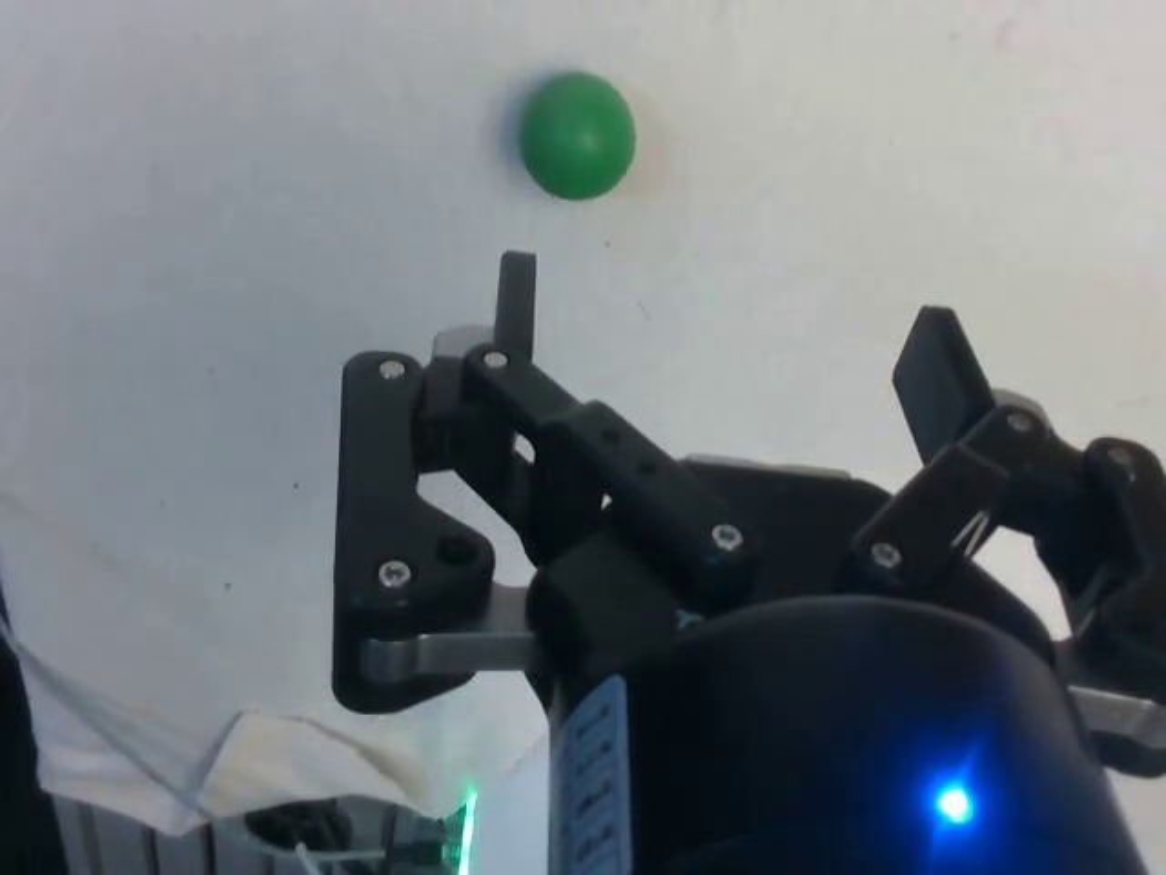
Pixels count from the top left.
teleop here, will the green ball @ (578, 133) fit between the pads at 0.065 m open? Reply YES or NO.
YES.
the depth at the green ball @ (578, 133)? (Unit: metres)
That's 0.380 m.
